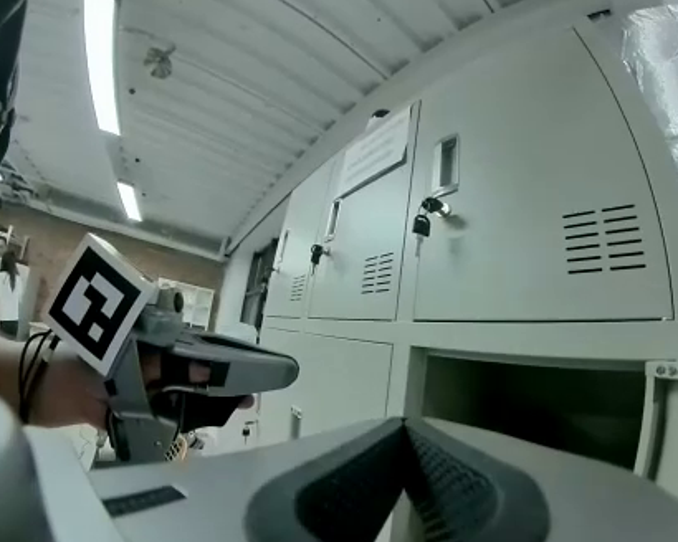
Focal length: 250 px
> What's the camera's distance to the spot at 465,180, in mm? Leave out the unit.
279
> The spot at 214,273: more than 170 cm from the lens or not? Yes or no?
yes
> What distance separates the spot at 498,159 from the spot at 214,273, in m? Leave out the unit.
4.653
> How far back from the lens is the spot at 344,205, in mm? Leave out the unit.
531
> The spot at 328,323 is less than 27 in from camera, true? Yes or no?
yes
